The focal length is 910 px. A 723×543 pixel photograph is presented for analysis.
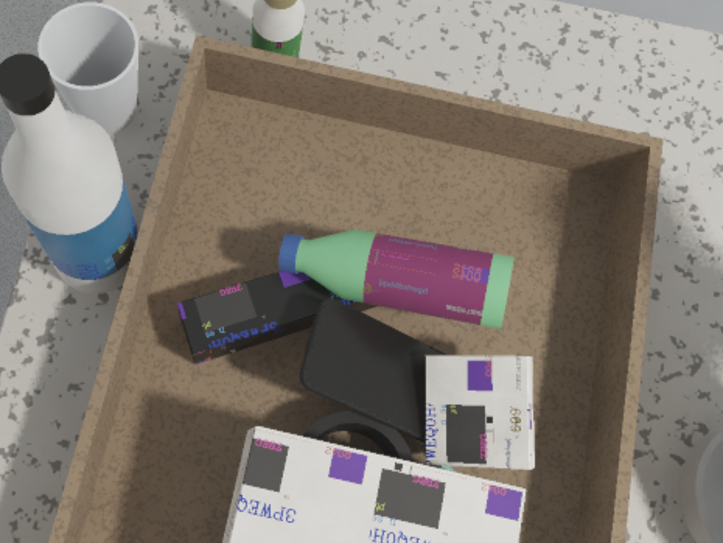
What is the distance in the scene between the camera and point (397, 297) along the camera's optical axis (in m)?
0.69

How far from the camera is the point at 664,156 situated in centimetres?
86.7

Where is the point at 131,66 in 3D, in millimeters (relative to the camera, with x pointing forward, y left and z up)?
(706, 182, 163)

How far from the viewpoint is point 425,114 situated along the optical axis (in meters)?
0.80

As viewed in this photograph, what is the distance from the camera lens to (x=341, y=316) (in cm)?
70.1

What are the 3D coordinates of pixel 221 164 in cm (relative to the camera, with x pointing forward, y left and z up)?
(80.3, 12.4, 9.6)

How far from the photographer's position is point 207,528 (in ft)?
2.33

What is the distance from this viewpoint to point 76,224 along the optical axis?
0.60 metres

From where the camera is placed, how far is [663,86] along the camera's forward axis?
2.919 ft

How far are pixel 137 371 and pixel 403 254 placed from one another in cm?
24.0

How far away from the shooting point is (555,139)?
797 millimetres

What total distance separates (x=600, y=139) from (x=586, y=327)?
160 millimetres
